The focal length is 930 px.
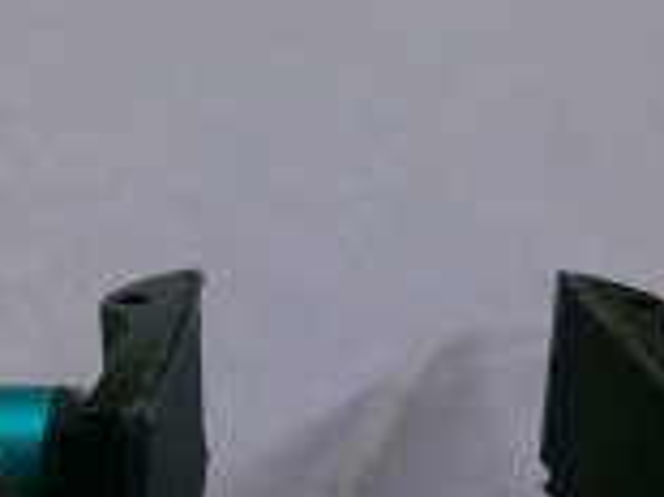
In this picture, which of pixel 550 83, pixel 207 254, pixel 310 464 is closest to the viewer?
pixel 310 464

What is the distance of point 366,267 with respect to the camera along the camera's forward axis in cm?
18.7

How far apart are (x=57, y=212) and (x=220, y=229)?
0.031 meters

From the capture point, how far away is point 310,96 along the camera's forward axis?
22.6 cm

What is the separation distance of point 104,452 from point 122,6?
0.177 meters

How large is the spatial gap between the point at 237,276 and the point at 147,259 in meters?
0.017

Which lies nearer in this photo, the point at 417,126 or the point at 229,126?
the point at 229,126

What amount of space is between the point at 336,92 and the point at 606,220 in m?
0.071

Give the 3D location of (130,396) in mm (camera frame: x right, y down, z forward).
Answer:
(-16, 12, 74)

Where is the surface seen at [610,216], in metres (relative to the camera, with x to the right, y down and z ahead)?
(0.066, -0.007, 0.225)

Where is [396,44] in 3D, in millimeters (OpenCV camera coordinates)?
(17, -54, 255)

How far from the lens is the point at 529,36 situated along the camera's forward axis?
0.282 m

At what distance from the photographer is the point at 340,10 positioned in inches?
10.25

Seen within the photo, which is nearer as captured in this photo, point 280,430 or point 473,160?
point 280,430

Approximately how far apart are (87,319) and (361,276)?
56 millimetres

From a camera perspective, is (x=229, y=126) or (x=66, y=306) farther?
(x=229, y=126)

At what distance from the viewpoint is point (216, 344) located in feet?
0.526

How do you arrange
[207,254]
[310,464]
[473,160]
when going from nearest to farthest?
[310,464]
[207,254]
[473,160]

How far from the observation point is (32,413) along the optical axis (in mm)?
75

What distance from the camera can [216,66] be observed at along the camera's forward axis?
0.222m

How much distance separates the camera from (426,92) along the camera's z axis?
0.797ft

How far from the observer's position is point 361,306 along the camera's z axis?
0.179 meters
